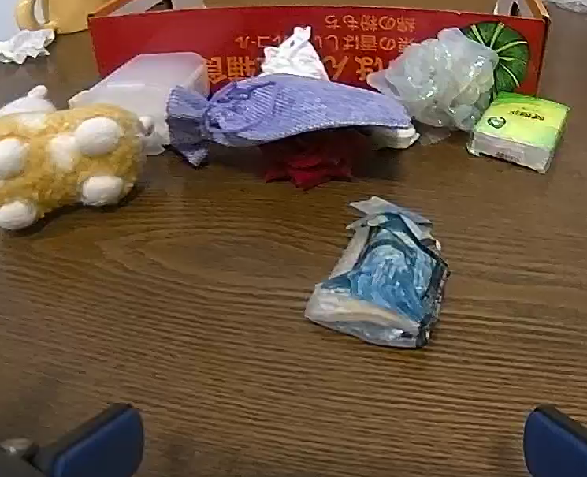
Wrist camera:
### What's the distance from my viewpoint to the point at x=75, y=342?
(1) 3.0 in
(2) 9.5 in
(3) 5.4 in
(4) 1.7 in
(2)

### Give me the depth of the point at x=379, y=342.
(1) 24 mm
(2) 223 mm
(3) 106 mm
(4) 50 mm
(2)

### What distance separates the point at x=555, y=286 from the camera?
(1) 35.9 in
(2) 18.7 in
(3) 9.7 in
(3)

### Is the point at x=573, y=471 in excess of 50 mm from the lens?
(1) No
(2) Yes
(2)

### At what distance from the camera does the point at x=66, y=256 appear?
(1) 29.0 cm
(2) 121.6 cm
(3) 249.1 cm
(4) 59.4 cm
(1)

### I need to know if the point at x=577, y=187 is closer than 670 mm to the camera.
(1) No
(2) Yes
(2)

